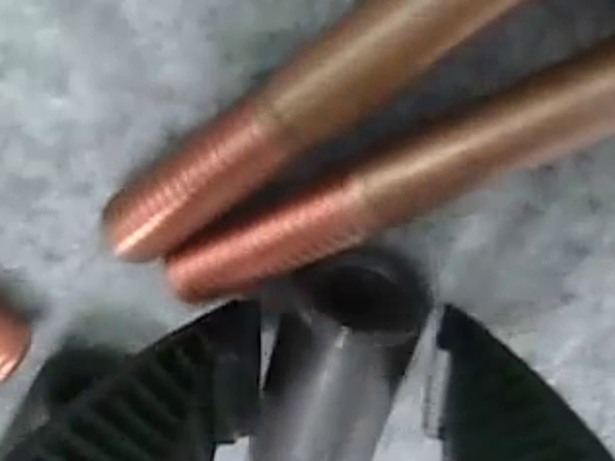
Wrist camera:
Q1. What's the distance from my viewpoint to the dark sleeve at column 329, row 386 in mm?
A1. ~111 millimetres

Q2. How much distance separates the camera from the spot at column 172, row 129 in mm?
A2. ~106 millimetres

Q3. Please report the distance between the lens and the spot at column 538, row 28. (in mm)
A3. ~97 millimetres

Q4. How far back from the lens is the spot at column 524, row 386 in mm?
A4. ~107 millimetres

